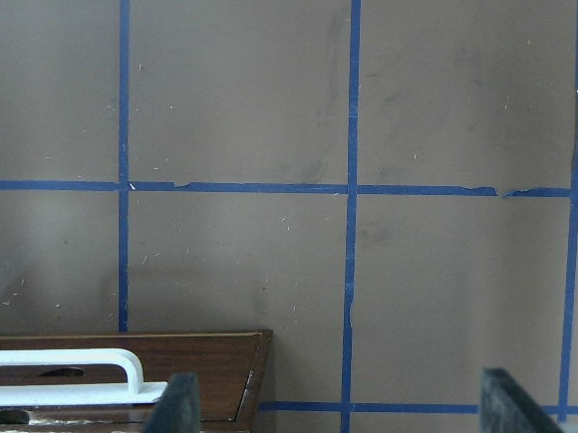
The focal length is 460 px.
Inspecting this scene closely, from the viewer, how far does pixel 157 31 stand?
489 millimetres

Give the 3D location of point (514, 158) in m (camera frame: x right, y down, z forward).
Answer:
(0.241, -0.062, 0.488)

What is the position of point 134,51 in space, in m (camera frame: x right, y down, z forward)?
(-0.163, -0.175, 0.491)

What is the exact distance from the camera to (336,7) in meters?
0.482

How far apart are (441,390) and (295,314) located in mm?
183

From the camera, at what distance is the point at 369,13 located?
0.482 metres

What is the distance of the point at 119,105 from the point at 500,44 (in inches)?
16.07

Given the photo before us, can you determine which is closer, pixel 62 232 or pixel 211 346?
pixel 211 346

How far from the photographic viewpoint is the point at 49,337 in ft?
1.654

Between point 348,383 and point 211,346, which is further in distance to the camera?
point 348,383

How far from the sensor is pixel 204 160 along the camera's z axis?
1.632 ft

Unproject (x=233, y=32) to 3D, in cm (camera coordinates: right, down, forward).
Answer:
(-5.8, -19.4, 48.7)

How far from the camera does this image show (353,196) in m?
0.496

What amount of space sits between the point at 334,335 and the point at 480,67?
1.074 feet

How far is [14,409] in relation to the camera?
34.3cm

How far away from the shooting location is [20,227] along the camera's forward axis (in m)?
0.508

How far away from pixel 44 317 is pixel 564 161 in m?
0.589

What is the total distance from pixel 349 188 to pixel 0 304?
1.321 ft

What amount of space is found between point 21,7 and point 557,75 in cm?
57.0

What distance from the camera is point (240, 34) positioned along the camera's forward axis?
487 millimetres

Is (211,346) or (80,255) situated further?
(80,255)
